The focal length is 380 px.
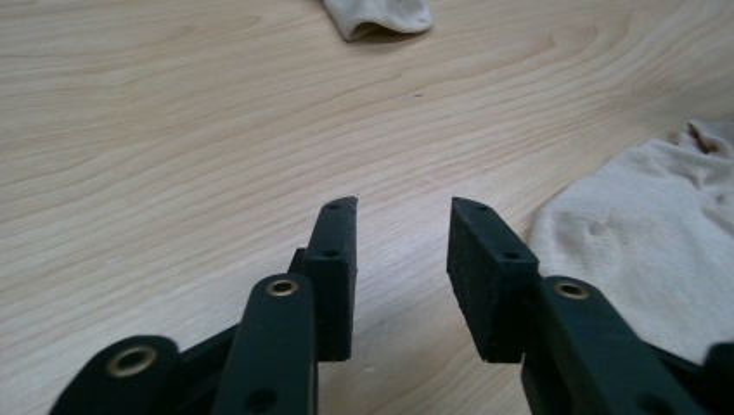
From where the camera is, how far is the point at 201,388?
62 mm

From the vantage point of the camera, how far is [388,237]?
5.84 inches

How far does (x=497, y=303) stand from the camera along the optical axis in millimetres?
74

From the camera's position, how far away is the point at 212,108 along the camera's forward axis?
0.608ft

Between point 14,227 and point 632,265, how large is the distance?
236mm

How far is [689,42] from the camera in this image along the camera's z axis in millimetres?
289

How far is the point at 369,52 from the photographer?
232 mm

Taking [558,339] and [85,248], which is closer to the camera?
[558,339]

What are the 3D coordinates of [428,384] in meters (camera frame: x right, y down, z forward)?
(0.019, 0.055, 0.116)

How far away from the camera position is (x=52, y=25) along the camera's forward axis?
0.215 m

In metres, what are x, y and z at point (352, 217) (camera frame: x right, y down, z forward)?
(-0.004, 0.002, 0.095)

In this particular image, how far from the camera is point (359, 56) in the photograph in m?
0.228

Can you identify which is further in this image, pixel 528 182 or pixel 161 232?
pixel 528 182

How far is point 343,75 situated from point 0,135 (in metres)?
0.160

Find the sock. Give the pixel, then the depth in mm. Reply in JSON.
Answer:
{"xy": [641, 234], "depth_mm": 160}

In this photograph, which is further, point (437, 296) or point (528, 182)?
point (528, 182)

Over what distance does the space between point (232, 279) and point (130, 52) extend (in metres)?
0.160

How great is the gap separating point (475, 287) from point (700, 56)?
12.65 inches
